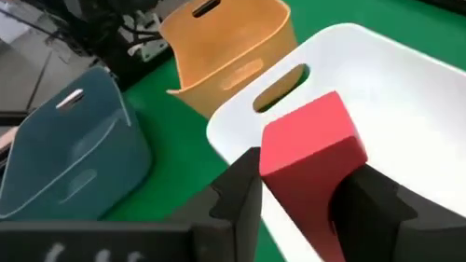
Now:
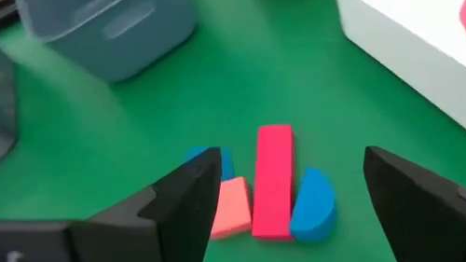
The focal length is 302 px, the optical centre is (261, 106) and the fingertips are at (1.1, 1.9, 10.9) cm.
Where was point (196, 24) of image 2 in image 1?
[152, 163]
